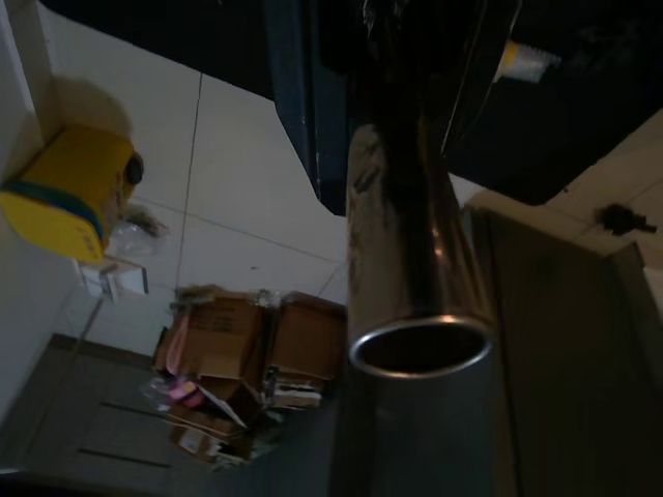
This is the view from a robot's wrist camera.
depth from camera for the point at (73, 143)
94 cm.

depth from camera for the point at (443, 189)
7 cm.

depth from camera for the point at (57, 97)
91 cm.

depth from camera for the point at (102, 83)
88 cm.

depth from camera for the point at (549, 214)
92 cm.

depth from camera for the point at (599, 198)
90 cm.

